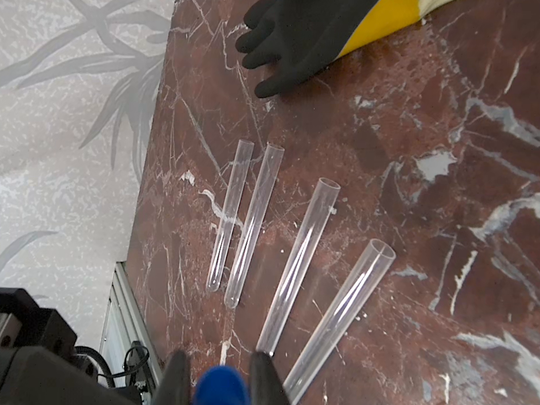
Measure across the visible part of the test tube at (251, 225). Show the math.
Physical size ≈ 15.5 cm
Edges: (227, 307), (276, 145)
Size in the image = √((276 - 227)² + (307 - 145)²) = 169 px
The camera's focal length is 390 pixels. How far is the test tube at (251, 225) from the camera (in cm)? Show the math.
Distance from the camera = focal length × physical size / size in the image = 390 × 15.5 / 169 = 35.8 cm
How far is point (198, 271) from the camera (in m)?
0.446
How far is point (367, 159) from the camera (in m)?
0.247
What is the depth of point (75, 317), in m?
0.783
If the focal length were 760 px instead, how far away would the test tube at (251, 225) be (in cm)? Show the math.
Distance from the camera = focal length × physical size / size in the image = 760 × 15.5 / 169 = 69.7 cm
